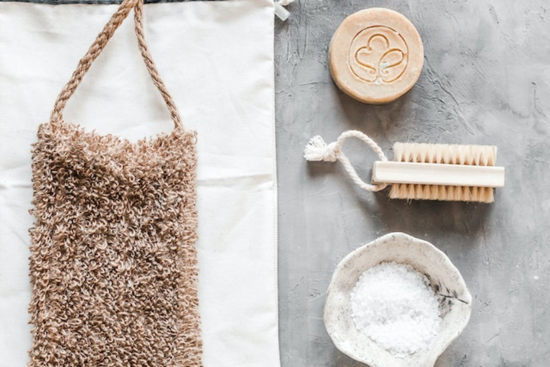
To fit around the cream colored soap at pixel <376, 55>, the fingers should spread 3 inches.
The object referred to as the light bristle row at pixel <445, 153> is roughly 3 inches long.
